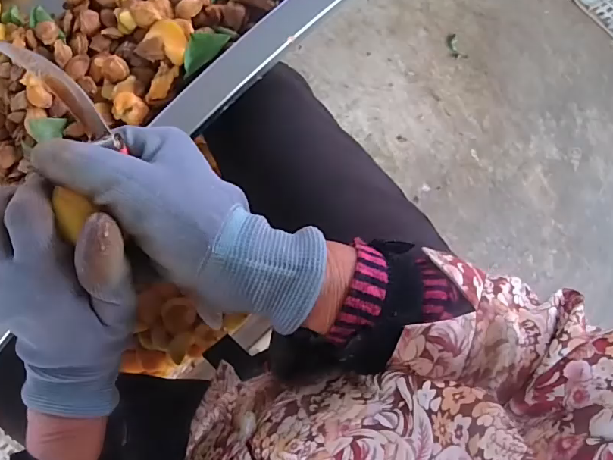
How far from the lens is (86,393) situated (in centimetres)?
22.2

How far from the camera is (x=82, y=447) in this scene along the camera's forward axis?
22.2cm

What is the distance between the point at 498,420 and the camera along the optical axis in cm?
14.1

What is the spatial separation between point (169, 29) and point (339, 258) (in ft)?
0.731

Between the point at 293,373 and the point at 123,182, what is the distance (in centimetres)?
14.6

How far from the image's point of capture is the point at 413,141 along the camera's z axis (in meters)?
0.777

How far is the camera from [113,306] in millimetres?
199

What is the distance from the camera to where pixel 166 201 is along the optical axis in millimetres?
181

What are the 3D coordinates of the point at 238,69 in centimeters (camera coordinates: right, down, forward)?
(-4.2, -11.4, 31.3)

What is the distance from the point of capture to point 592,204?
809 millimetres

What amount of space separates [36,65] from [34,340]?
136mm

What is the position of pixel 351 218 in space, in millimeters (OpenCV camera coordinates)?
(36, -9, 368)

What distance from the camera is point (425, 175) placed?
2.555 feet

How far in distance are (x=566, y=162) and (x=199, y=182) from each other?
32.75 inches

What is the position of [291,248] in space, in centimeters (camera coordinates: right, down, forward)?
(-0.6, 0.8, 20.0)

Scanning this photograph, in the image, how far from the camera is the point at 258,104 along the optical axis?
14.21 inches
